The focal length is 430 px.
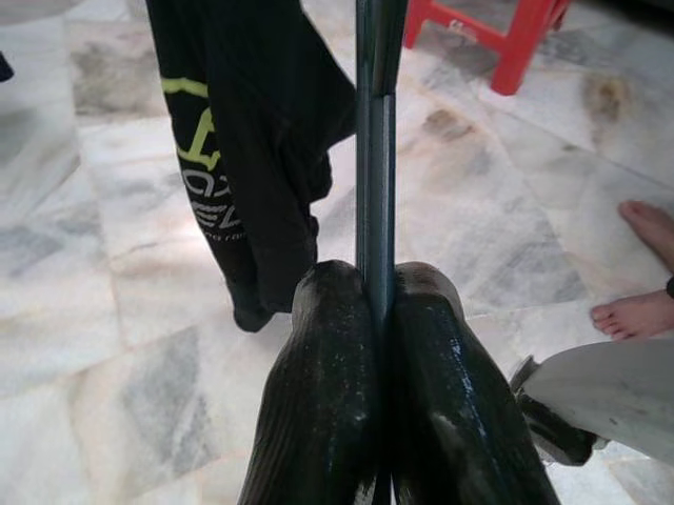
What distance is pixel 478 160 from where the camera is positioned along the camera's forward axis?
0.99m

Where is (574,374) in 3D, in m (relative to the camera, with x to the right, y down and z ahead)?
(0.197, 0.102, 0.359)

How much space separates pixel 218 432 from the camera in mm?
749

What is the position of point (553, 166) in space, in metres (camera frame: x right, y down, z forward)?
(0.493, -0.202, 0.986)

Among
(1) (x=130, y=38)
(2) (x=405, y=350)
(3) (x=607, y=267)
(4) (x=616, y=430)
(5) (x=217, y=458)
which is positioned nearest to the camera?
(2) (x=405, y=350)

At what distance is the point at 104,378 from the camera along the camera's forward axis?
30.70 inches

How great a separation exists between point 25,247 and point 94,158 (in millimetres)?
239

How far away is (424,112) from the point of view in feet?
3.38

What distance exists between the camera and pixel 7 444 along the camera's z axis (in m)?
0.73

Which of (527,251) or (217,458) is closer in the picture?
(217,458)

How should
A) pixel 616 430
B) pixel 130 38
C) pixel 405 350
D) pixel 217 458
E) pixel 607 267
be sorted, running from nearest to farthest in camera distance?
pixel 405 350, pixel 616 430, pixel 217 458, pixel 607 267, pixel 130 38

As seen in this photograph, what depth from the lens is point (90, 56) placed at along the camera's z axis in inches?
41.86

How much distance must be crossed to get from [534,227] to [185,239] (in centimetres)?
74.8

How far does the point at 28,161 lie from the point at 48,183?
0.08 meters

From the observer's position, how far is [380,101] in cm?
8.3

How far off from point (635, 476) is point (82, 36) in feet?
5.08

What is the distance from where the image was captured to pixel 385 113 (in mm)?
83

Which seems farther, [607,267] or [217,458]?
[607,267]

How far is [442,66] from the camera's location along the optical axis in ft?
3.56

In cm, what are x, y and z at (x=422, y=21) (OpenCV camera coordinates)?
(19.7, -56.5, 102.7)

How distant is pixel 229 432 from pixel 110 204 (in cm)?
54.5

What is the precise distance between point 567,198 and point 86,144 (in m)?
1.10

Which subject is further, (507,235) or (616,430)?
(507,235)
